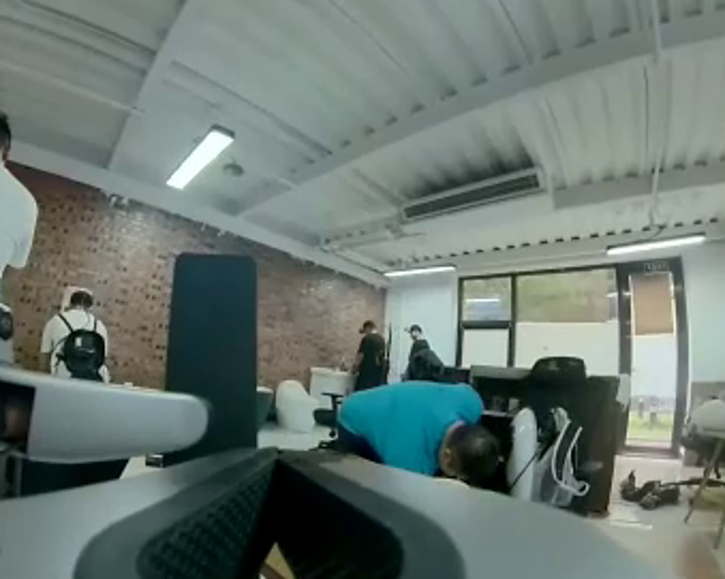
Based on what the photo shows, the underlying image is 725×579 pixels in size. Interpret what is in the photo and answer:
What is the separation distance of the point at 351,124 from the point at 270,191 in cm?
135.0

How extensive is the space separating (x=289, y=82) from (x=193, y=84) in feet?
2.415

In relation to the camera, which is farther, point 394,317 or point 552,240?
point 394,317

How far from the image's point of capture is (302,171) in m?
3.069

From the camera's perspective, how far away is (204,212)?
3541mm

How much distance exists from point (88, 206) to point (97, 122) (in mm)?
896

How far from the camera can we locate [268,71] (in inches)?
76.36

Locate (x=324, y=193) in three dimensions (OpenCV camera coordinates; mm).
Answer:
(-408, -1089, 3559)

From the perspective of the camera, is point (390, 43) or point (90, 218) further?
point (90, 218)

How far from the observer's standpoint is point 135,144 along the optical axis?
2.509m

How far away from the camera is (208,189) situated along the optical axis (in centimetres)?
353.4

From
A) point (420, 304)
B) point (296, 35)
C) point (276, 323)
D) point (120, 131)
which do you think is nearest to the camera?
point (296, 35)

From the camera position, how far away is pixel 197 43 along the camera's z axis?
1.629m

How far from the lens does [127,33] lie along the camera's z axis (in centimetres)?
140.3

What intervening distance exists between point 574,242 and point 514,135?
2.488 meters

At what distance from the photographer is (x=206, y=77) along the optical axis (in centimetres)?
193.2

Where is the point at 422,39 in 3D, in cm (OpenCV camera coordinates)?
(43.4, -148.9, 171.2)

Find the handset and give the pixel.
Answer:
[214, 332]
